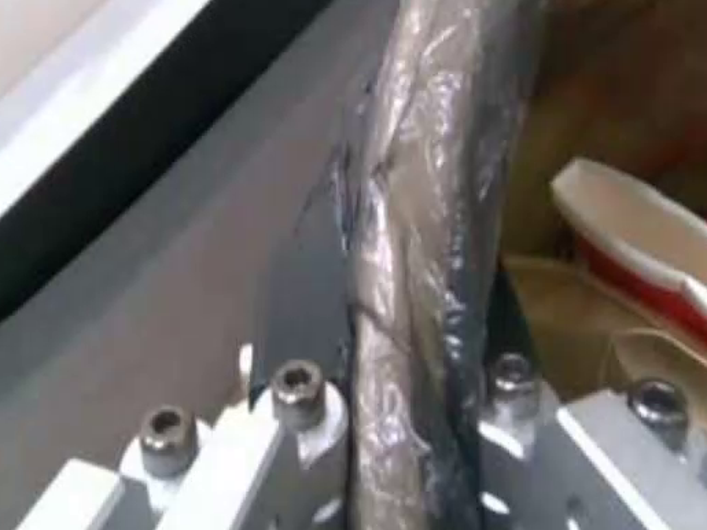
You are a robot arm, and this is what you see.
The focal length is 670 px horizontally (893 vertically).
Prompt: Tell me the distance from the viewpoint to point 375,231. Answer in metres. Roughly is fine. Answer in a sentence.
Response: The range from the camera to point 375,231 is 0.11 m.

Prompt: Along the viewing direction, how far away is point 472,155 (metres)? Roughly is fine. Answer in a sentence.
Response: The range from the camera to point 472,155 is 0.11 m.

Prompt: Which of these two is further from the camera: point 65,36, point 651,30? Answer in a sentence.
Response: Between point 65,36 and point 651,30, the greater distance from the camera belongs to point 65,36.

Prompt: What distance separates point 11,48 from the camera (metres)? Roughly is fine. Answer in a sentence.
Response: Looking through the camera, point 11,48 is about 0.31 m away.

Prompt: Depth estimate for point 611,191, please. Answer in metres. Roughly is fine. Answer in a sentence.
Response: Point 611,191 appears at a camera distance of 0.21 m.

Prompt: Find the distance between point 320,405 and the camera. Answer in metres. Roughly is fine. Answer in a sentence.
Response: Relative to the camera, point 320,405 sits at a depth of 0.10 m.

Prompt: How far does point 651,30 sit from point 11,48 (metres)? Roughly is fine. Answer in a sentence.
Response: The distance separating point 11,48 and point 651,30 is roughly 0.28 m.

